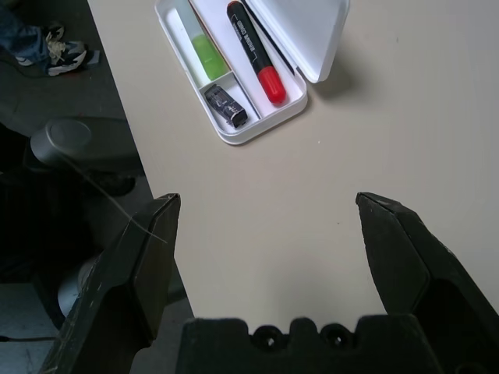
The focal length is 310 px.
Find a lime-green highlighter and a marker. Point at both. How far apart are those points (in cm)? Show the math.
Lime-green highlighter: at (212, 61), depth ~ 28.2 cm
Marker: at (260, 61), depth ~ 27.5 cm
Gap across the image ~ 4.4 cm
Depth gap = 28.2 - 27.5 = 0.7 cm
Total distance = sqrt(gap across the image**2 + depth gap**2) = sqrt(4.4**2 + 0.7**2) = 4.5 cm
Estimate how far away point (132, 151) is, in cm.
52.2
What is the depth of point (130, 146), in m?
0.519
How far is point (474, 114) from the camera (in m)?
0.236
